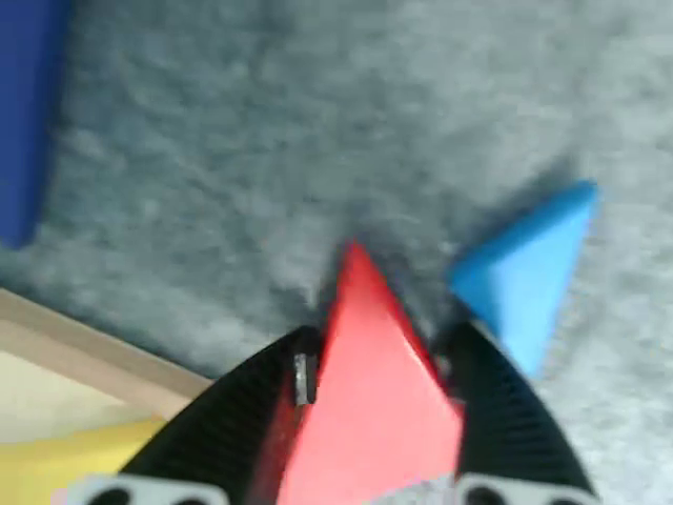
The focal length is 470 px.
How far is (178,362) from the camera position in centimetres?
12.1

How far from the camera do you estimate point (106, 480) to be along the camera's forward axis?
71 mm

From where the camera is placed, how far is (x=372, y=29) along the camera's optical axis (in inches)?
3.31

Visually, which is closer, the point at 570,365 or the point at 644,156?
the point at 644,156

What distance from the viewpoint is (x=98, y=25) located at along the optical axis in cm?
8.5

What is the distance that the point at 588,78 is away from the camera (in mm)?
86

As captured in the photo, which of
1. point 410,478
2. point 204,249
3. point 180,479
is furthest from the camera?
point 410,478

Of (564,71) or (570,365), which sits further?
(570,365)

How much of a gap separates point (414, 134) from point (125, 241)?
67mm

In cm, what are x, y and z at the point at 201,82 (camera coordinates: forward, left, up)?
(8.9, 2.8, 3.2)

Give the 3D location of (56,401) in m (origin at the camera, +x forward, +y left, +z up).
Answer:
(0.127, 0.078, -0.040)

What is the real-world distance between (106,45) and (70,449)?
102 mm

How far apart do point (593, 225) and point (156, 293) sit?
3.88 inches

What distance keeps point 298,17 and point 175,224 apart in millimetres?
49

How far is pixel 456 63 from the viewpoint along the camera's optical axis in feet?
0.283

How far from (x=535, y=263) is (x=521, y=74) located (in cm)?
3.7

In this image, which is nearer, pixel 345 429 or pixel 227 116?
pixel 227 116

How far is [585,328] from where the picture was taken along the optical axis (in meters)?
0.111

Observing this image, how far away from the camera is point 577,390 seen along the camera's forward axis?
119 millimetres

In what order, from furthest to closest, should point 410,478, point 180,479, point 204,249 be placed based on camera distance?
point 410,478 → point 204,249 → point 180,479

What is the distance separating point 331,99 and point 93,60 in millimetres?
45

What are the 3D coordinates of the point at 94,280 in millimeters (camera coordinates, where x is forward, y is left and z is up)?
(111, 59, -6)

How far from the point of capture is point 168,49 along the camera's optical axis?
87 millimetres
